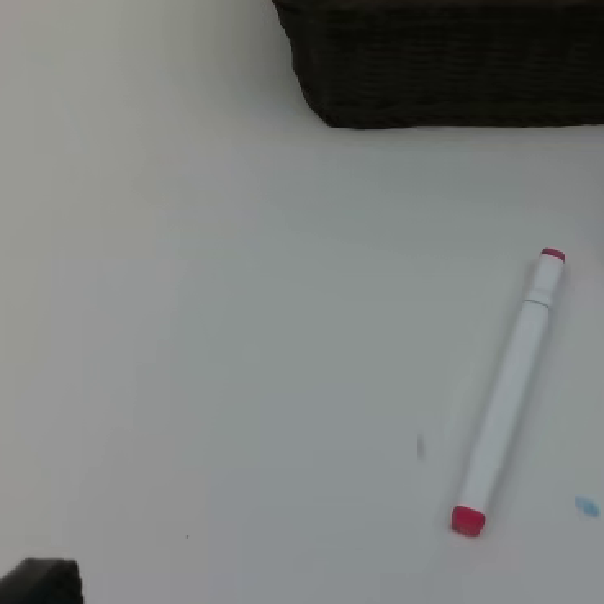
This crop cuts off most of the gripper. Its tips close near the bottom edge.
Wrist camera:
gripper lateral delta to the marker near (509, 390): right: 7.4 cm
